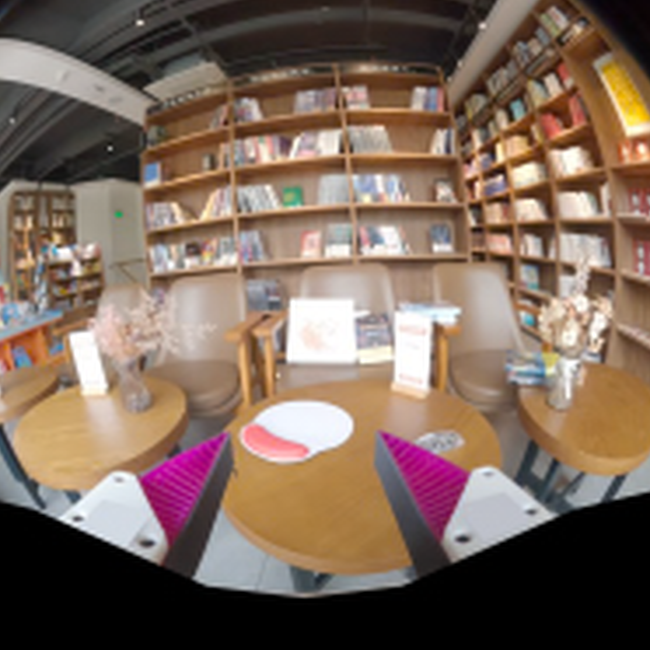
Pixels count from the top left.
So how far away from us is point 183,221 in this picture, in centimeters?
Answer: I'd estimate 225.2 centimeters.
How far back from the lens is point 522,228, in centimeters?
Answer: Somewhere near 277.9 centimeters.
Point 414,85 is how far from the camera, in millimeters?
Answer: Around 1858 millimeters.
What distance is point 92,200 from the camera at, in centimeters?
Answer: The camera is 462.2 centimeters from point 92,200.
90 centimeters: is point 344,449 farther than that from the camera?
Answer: No.
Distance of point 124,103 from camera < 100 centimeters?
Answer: No.
